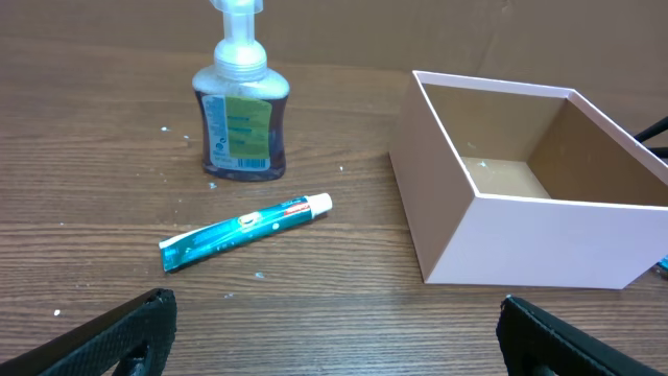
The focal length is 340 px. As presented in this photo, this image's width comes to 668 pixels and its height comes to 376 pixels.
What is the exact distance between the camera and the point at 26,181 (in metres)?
0.304

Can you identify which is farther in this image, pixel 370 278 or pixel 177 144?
pixel 177 144

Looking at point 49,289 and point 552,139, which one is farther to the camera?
point 552,139

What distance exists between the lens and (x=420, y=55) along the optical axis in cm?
60.1

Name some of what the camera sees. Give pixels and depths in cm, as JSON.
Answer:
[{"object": "teal toothpaste tube", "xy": [245, 232], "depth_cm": 27.8}]

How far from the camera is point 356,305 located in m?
0.258

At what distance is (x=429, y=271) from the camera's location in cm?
27.2

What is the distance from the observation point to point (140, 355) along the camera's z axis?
8.2 cm

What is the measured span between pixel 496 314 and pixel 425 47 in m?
0.476

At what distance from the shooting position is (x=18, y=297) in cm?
22.9

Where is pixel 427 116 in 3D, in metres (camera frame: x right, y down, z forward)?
(0.080, -0.063, 0.294)

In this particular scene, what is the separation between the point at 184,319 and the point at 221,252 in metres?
0.059

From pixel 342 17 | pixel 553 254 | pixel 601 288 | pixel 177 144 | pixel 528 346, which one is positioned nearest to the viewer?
pixel 528 346

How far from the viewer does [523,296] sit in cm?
28.4

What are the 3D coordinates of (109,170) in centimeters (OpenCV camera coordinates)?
(-22.1, -1.8, 32.8)

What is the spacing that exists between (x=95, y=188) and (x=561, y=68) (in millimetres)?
770

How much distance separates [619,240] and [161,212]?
369 mm

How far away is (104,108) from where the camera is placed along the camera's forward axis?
404 millimetres
